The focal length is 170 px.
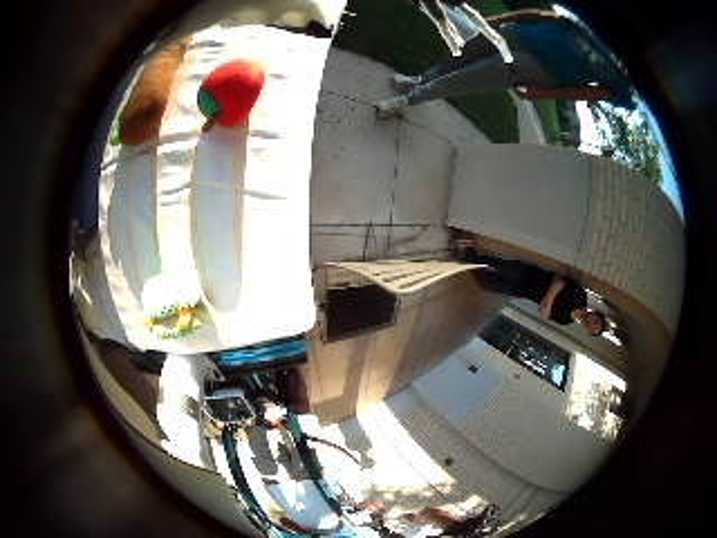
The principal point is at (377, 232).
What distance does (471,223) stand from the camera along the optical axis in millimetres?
1353

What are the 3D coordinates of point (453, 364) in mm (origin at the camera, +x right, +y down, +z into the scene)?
(1743, 2538, 3007)

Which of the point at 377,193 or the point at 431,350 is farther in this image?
the point at 431,350

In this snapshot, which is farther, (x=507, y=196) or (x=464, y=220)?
(x=464, y=220)

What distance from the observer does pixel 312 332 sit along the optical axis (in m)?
1.150

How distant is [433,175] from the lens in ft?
4.414

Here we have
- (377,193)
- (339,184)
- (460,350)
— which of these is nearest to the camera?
(339,184)

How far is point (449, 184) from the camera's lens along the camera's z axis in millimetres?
1480

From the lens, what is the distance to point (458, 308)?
2410 millimetres

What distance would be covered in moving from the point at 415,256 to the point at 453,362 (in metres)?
3.219

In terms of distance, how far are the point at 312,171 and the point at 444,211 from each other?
48.70 inches

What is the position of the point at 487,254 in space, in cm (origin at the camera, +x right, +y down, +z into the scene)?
(112.9, 6.5, 148.6)

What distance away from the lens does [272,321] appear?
0.228 meters

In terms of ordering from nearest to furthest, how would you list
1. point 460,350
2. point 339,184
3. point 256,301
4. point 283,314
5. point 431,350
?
point 256,301 → point 283,314 → point 339,184 → point 431,350 → point 460,350

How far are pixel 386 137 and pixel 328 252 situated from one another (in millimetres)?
869

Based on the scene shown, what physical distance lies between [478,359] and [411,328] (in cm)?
281.6

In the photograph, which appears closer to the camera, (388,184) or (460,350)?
(388,184)

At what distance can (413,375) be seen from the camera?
240.9 cm

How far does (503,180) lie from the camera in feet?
3.505

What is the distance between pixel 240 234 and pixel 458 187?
1.684 metres

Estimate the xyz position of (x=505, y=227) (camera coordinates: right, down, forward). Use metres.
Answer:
(1.014, -0.158, 1.091)

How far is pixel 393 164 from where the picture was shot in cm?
111.6

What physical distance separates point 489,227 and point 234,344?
158.6cm
